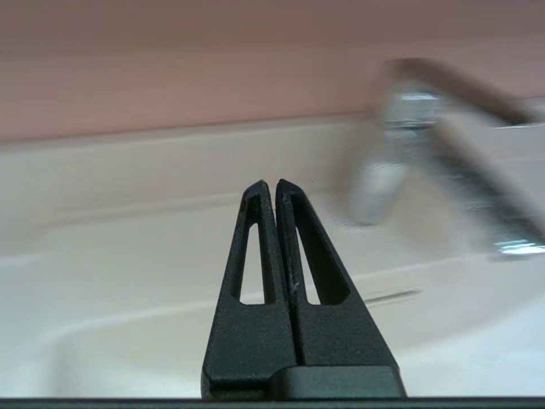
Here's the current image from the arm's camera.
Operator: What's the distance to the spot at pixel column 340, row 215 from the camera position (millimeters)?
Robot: The picture puts the spot at pixel column 340, row 215 at a depth of 388 millimeters.
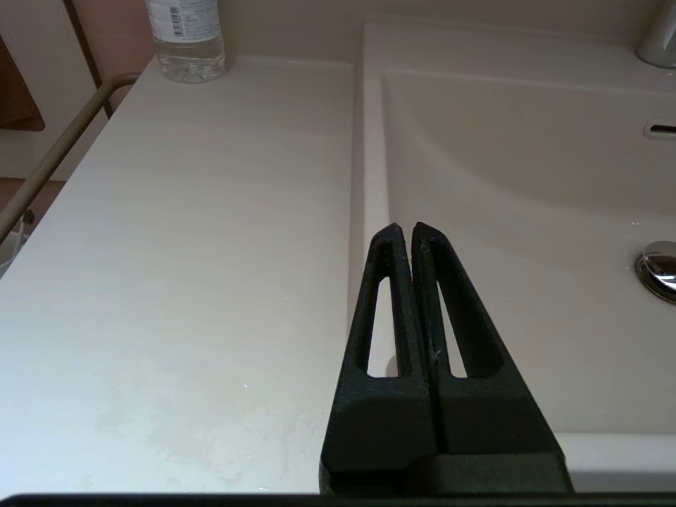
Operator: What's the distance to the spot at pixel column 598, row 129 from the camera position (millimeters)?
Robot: The picture puts the spot at pixel column 598, row 129 at a depth of 422 millimeters.
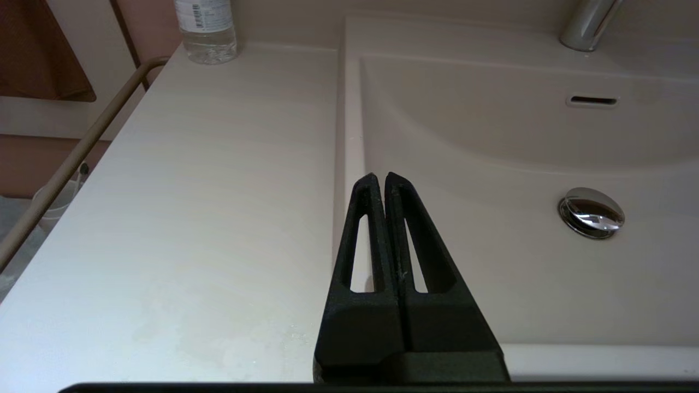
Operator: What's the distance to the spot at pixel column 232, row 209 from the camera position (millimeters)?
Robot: The picture puts the spot at pixel column 232, row 209 at a depth of 305 millimeters.
